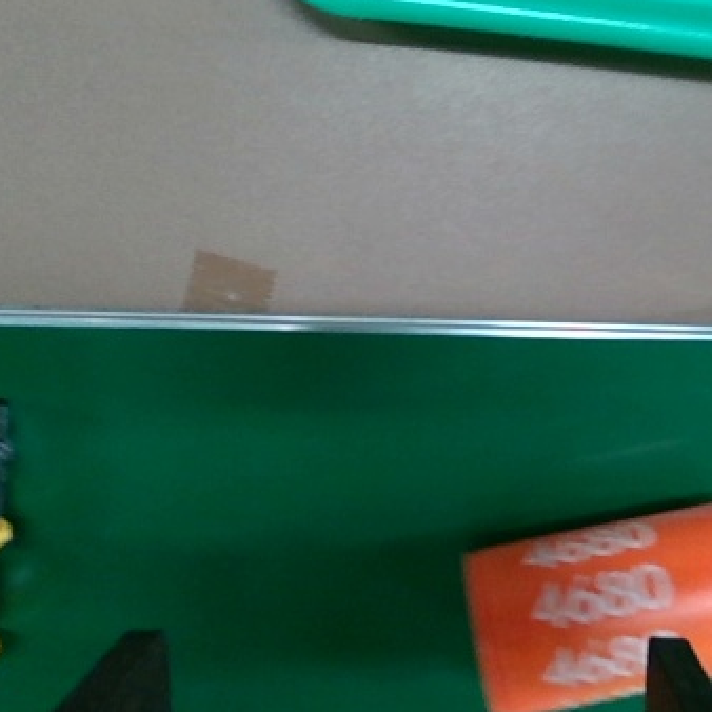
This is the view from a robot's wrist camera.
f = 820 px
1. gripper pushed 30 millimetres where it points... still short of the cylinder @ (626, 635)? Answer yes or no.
yes
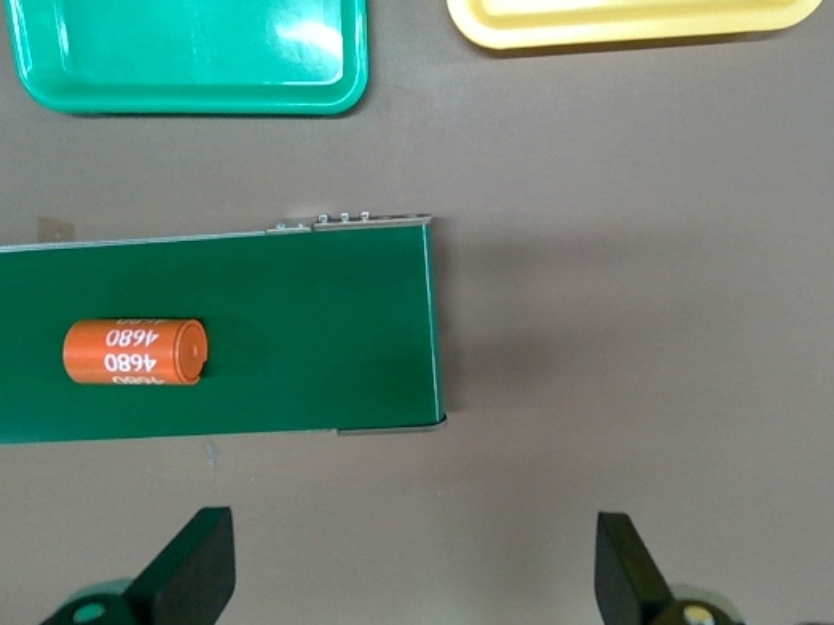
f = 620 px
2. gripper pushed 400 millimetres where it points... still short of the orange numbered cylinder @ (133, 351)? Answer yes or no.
no
